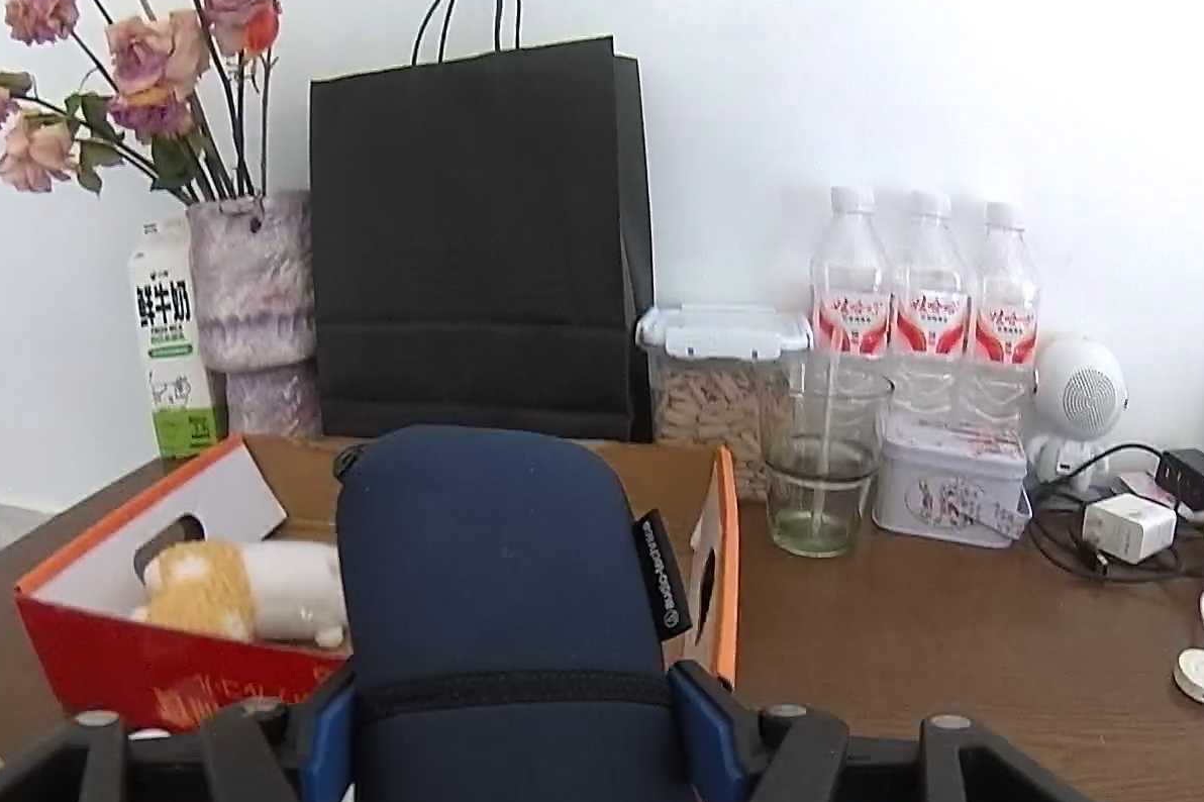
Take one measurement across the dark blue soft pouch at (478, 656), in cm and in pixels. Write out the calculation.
Real size ≈ 5.5 cm
Opposite edges: (351, 664), (661, 645)
Size in pixels = sqrt((661 - 351)^2 + (664 - 645)^2) = 311 px
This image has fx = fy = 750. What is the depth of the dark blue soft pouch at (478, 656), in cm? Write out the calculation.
Depth = focal length * real size / size in pixels = 750 * 5.5 / 311 = 13.3 cm
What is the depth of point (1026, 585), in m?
0.389
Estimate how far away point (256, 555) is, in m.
0.379
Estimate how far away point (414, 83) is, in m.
0.486
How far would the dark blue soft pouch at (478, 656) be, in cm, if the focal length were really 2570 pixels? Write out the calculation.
Depth = focal length * real size / size in pixels = 2570 * 5.5 / 311 = 45.5 cm
